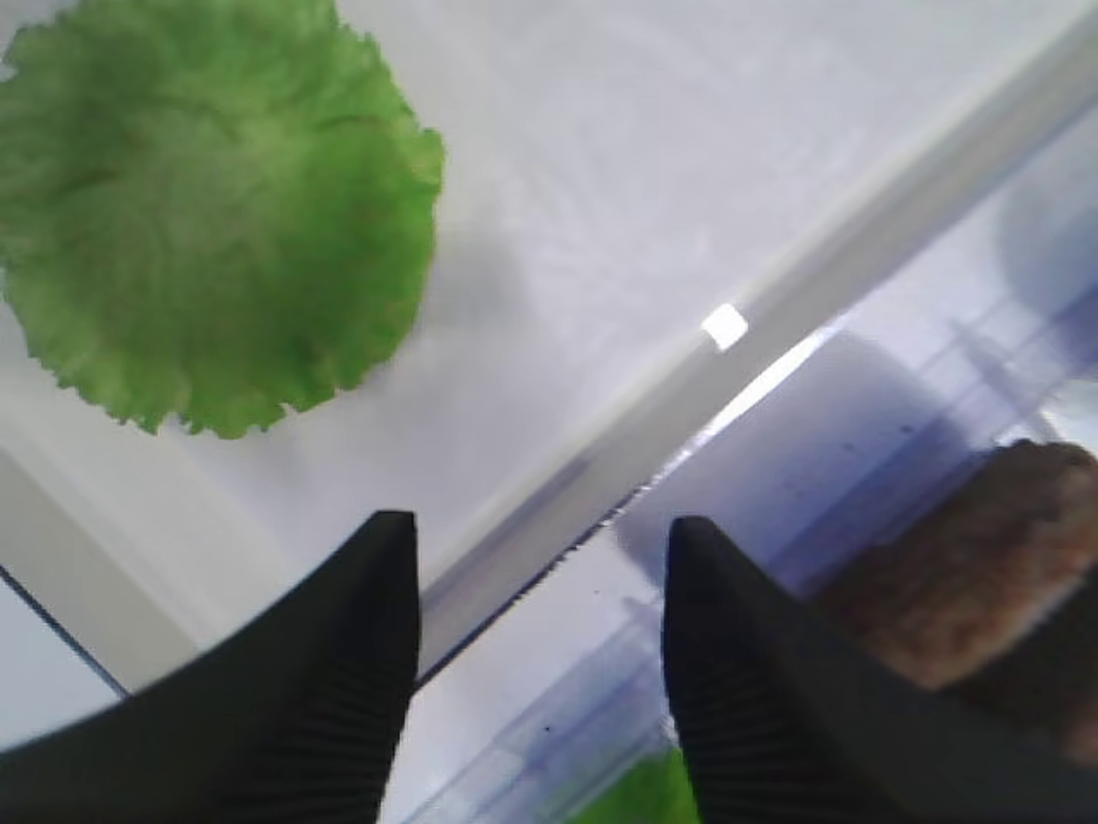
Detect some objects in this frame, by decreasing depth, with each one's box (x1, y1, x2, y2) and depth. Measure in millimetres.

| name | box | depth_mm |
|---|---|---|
| clear plastic container | [391, 112, 1098, 824] | 235 |
| green lettuce leaf | [0, 0, 444, 438] | 212 |
| brown bread | [813, 441, 1098, 690] | 195 |

